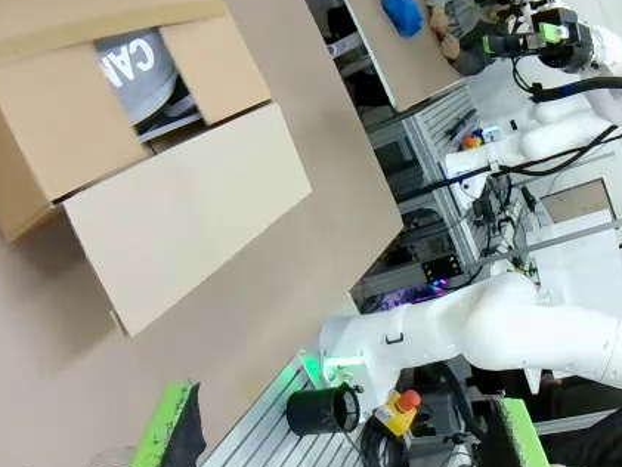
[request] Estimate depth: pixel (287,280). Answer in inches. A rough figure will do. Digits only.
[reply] 30
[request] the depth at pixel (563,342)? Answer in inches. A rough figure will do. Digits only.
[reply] 28
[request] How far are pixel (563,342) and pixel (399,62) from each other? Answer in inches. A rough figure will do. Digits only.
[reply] 54
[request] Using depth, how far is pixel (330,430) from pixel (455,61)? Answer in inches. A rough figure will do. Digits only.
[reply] 79
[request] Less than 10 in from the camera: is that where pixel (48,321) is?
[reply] no
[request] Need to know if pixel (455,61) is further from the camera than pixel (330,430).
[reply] yes
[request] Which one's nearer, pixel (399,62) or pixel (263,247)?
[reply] pixel (263,247)
